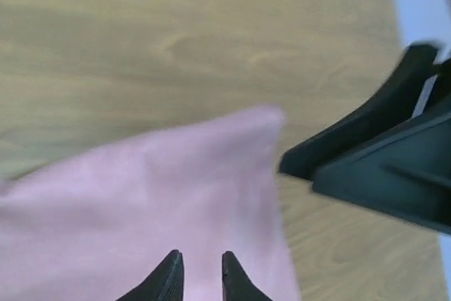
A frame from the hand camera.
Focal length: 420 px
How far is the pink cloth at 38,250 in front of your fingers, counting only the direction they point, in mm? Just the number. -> 52
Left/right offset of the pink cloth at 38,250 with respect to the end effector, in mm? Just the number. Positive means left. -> +96
